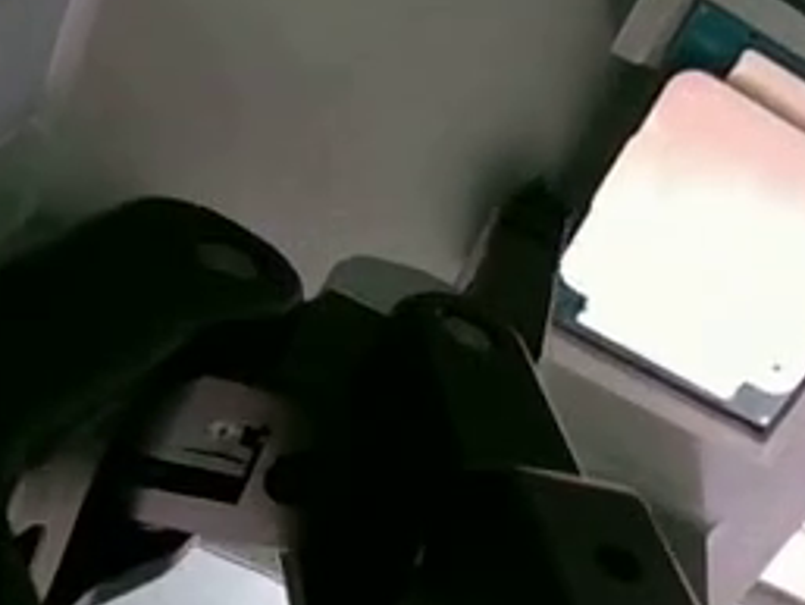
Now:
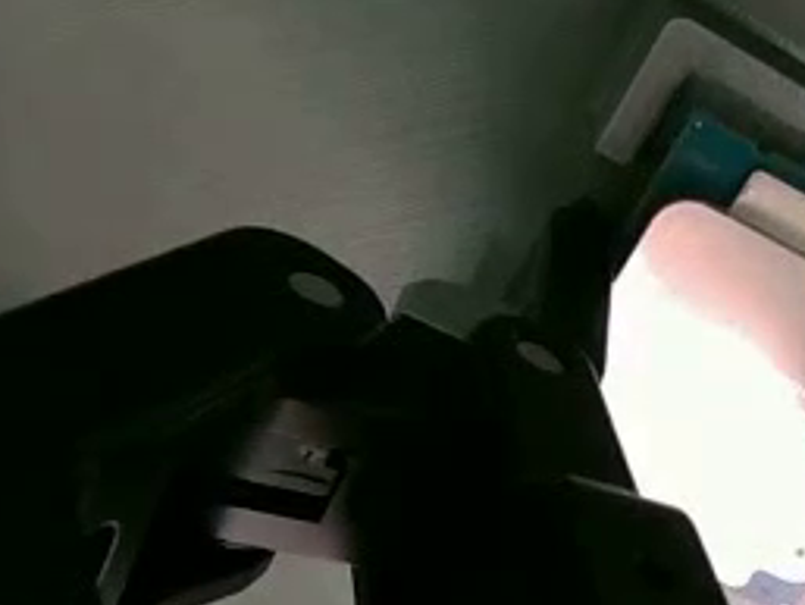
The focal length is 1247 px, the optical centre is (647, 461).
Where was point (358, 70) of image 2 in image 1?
out of view
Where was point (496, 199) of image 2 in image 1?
[529, 98]
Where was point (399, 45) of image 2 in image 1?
out of view
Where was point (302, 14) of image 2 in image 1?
out of view
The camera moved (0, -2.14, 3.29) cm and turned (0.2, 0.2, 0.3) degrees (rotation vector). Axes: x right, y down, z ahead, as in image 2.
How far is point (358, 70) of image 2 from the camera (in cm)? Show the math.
Same point in image 1: out of view, so can't triangulate
Depth by eye: about 14.4 cm
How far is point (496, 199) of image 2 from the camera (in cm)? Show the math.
Same point in image 1: (529, 98)
Lens distortion: small
Without the rotation = (529, 98) rotated by (-0.2, -0.2, -0.3) degrees = (523, 103)
Parallax in y = 103 - 199 = -96 px
Pixels from centre = 103 - 461 = -358 px
Depth = (focal length * move down - pixels from centre * move ahead) / parallax = (1247 * (-2.14) - (-358) * 3.29) / (-96) = (-2668.58 - (-1177.82)) / (-96) = -1490.76 / (-96) = 15.5 cm
